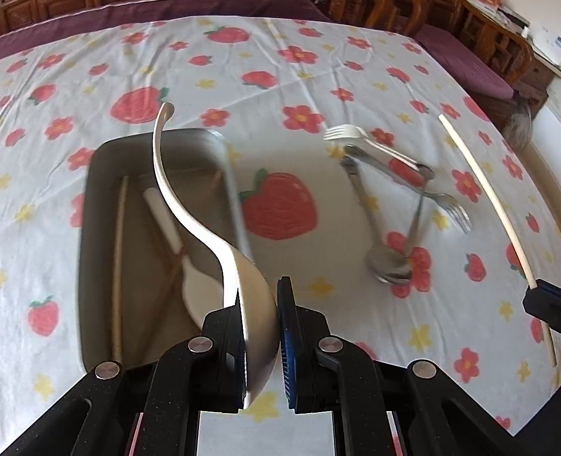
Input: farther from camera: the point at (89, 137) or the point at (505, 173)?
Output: the point at (505, 173)
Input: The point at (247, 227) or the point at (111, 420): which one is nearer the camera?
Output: the point at (111, 420)
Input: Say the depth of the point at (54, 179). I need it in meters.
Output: about 0.262 m
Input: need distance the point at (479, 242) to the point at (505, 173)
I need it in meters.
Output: about 0.192 m
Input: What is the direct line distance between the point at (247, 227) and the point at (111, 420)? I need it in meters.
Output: about 0.227 m
